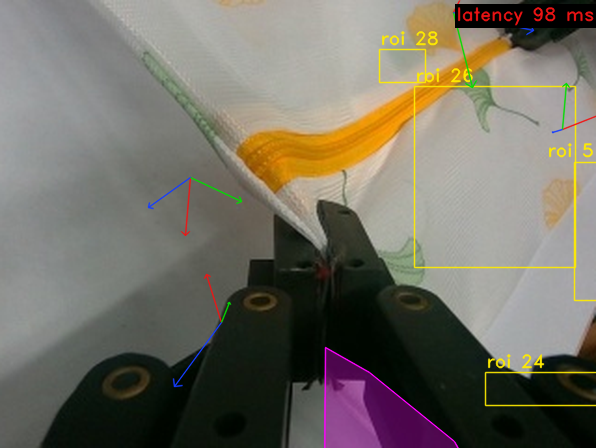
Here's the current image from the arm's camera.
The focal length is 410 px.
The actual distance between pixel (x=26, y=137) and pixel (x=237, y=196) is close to 6.4 cm.
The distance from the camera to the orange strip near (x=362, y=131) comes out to 16.8 cm.
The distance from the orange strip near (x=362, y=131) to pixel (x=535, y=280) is 10.3 cm.
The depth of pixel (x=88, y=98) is 12.7 cm.
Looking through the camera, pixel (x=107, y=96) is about 13.0 cm away.
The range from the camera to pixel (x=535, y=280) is 18.5 cm.
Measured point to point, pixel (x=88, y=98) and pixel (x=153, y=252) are 5.6 cm apart.
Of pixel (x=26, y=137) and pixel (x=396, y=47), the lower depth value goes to pixel (x=26, y=137).
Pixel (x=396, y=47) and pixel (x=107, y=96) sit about 14.1 cm from each other.
